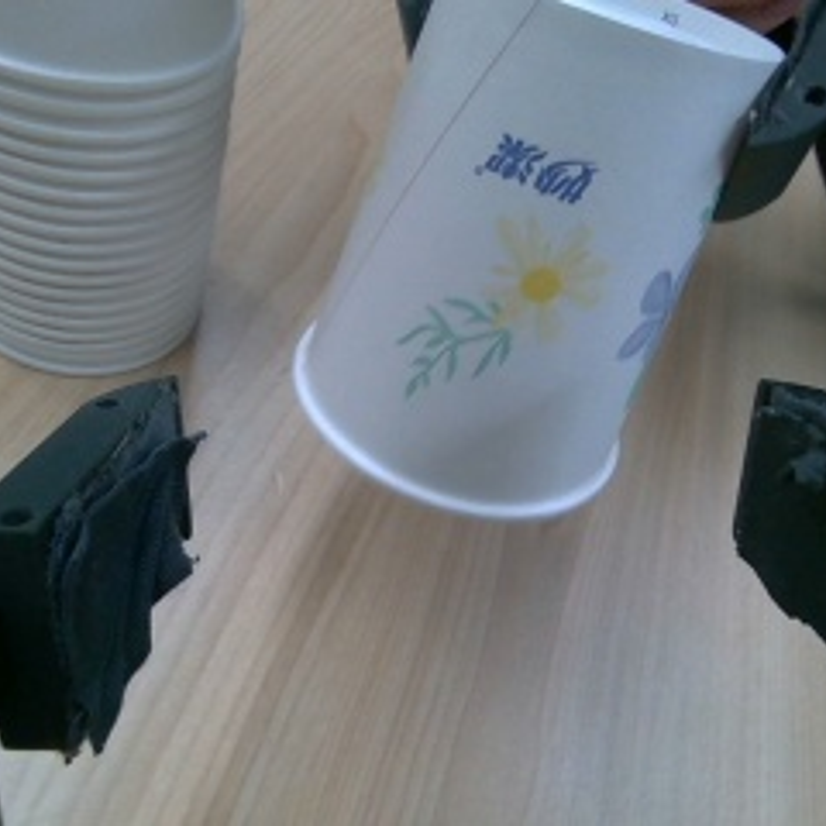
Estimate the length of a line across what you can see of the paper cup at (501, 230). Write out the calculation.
Physical size ≈ 5.3 cm
Opposite edges: (379, 180), (675, 301)
Apparent size = √((675 − 379)² + (301 − 180)²) = 320 px
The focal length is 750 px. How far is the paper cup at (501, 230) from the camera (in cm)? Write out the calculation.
Depth = focal length × physical size / apparent size = 750 × 5.3 / 320 = 12.4 cm
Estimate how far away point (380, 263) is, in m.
0.127
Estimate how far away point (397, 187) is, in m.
0.122
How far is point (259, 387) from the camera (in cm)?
23.1
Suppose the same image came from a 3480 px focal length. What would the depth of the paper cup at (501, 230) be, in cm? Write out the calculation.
Depth = focal length × physical size / apparent size = 3480 × 5.3 / 320 = 57.6 cm
